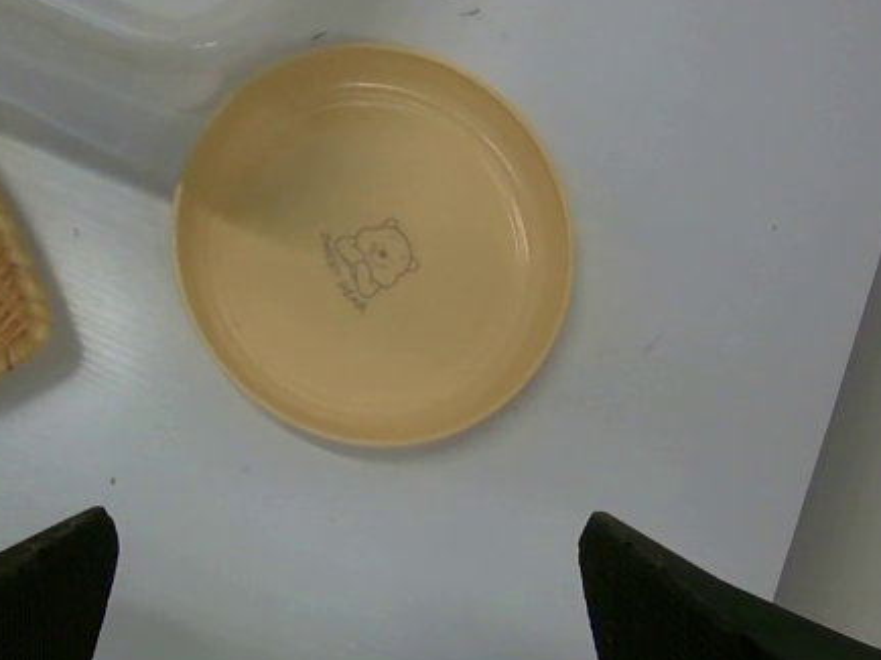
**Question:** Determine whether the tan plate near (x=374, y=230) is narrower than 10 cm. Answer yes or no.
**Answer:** No.

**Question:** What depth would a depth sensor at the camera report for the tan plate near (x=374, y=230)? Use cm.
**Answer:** ~40.5 cm.

